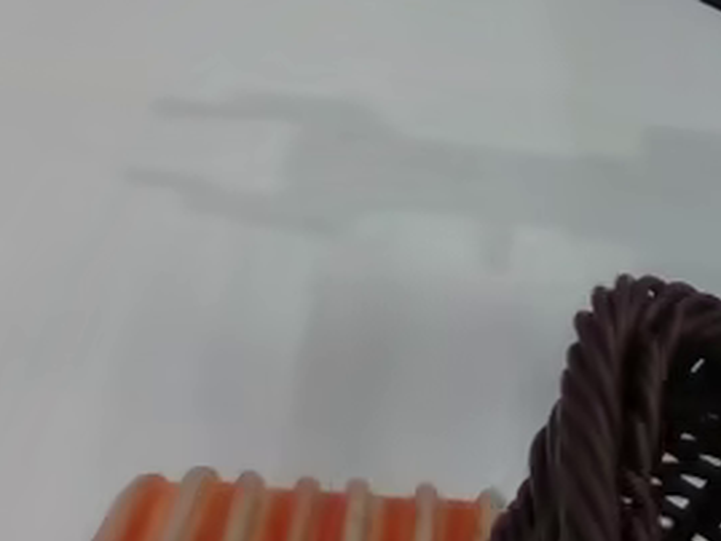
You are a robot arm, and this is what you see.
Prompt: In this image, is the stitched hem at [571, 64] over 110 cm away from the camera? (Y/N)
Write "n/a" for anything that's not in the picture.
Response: n/a

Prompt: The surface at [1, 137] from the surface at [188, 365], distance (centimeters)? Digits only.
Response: 19.3

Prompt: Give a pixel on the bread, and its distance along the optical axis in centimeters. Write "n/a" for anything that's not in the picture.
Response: n/a

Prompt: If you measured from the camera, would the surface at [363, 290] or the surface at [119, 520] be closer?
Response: surface at [119, 520]

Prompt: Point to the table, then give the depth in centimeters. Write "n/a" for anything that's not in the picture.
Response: [266, 12], 87.6 cm

